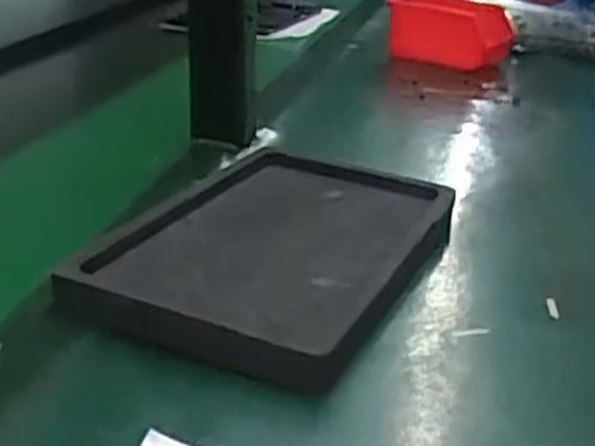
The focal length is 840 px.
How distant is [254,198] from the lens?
565mm

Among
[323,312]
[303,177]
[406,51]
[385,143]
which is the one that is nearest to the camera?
[323,312]

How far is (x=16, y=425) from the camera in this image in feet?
1.219

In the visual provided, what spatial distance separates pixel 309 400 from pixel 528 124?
1.656ft

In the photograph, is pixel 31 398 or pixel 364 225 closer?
pixel 31 398

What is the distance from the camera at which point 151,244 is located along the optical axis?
1.604 ft

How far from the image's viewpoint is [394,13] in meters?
0.895

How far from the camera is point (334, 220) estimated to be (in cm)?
54.9

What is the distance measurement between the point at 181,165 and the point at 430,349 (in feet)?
0.889

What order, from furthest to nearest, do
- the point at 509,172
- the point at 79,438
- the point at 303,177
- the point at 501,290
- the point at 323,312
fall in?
1. the point at 509,172
2. the point at 303,177
3. the point at 501,290
4. the point at 323,312
5. the point at 79,438

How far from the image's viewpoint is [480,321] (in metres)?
0.464

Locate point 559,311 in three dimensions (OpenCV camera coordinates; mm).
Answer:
(149, 50, 475)

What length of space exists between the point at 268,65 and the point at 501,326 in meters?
0.598

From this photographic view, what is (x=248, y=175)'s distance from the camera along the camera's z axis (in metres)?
0.588

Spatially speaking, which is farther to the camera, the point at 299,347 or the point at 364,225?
the point at 364,225

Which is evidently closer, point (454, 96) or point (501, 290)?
point (501, 290)

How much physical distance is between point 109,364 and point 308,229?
171 mm

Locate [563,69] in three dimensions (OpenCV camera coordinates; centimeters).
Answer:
(31.7, -18.2, 98.3)

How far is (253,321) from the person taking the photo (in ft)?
1.369

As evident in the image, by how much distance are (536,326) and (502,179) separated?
22.9 centimetres

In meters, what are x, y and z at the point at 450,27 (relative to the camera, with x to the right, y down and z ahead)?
(0.180, -0.230, 0.976)

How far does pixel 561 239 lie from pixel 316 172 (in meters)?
0.178

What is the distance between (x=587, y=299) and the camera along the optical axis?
486 millimetres
